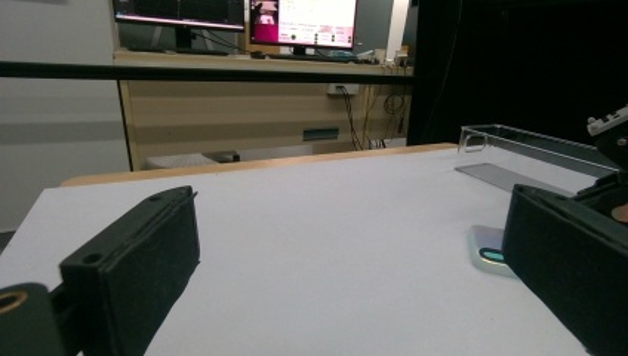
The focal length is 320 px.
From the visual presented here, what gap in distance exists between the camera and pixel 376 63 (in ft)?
6.219

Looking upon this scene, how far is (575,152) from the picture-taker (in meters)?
0.444

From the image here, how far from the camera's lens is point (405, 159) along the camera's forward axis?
587 mm

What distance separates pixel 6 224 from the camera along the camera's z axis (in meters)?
1.236

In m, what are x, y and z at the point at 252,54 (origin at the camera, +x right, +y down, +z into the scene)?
(-0.302, -0.600, 1.556)

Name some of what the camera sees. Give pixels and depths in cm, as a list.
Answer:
- case (489, 248): 31.6 cm

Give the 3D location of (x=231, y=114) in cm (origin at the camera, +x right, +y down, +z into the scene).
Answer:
(-38.5, -29.3, 149.4)

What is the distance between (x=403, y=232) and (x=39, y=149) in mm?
1418

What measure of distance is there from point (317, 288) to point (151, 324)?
19.2cm

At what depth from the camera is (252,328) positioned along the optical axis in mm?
212

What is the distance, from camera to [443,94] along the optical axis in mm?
1520

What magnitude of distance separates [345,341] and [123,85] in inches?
55.06

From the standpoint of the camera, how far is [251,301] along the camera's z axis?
23.3 centimetres

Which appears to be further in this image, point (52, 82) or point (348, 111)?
point (348, 111)

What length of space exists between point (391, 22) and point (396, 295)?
3410 millimetres

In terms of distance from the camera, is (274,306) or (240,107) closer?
(274,306)

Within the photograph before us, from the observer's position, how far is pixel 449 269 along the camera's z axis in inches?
11.17

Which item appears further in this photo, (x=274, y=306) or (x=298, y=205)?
(x=298, y=205)
